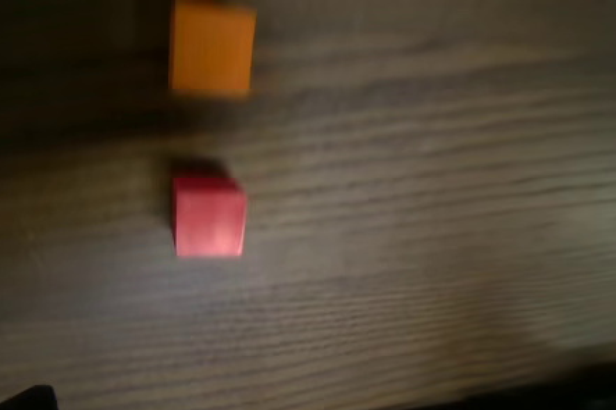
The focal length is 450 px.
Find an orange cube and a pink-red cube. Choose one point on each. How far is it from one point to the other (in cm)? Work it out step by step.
Orange cube: at (212, 46), depth: about 14.5 cm
Pink-red cube: at (207, 214), depth: about 16.5 cm
Gap across the image: about 5.3 cm
Depth gap = 16.5 - 14.5 = 2.0 cm
Total distance = sqrt(gap across the image^2 + depth gap^2) = sqrt(5.3^2 + 2.0^2) = 5.7 cm
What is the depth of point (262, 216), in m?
0.20
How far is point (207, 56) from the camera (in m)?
0.15
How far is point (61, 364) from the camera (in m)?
0.20
